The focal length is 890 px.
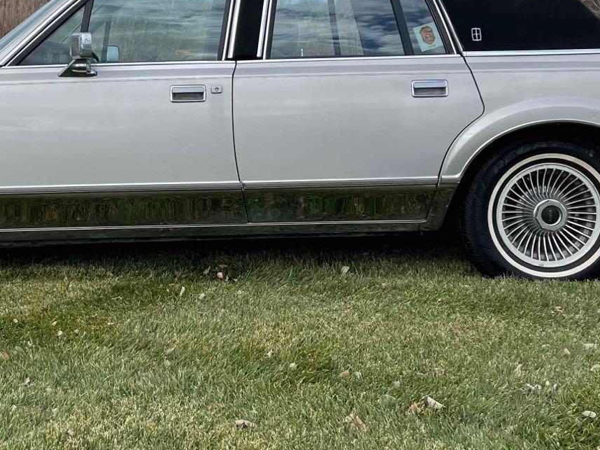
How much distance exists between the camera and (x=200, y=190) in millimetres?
4370

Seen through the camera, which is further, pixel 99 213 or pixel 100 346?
pixel 99 213

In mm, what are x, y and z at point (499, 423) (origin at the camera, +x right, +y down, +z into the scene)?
(618, 618, 3038)

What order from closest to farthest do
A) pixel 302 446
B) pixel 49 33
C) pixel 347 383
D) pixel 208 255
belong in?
1. pixel 302 446
2. pixel 347 383
3. pixel 49 33
4. pixel 208 255

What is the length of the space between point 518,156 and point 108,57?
2.09 m

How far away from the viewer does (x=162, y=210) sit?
4385 millimetres

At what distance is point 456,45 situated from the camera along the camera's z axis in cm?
456

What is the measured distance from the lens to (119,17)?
4.37 meters

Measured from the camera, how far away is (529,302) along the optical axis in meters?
4.32

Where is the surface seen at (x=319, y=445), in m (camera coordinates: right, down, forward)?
(0.05, 0.65, 2.80)

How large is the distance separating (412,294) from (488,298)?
1.11 feet

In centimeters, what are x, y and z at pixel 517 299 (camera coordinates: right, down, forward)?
(99, 33, 437)

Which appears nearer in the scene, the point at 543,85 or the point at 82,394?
the point at 82,394

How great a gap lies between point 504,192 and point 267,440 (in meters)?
2.30

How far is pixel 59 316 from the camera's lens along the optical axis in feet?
13.1

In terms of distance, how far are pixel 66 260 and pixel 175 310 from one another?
3.86 ft

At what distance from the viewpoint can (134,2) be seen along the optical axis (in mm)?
4394

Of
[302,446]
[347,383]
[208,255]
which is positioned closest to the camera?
[302,446]

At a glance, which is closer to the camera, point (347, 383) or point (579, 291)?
point (347, 383)

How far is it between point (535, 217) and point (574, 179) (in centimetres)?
27

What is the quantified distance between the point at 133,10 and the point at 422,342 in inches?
83.9

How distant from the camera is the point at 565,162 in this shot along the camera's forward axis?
15.3 ft

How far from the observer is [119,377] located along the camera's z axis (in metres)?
3.25
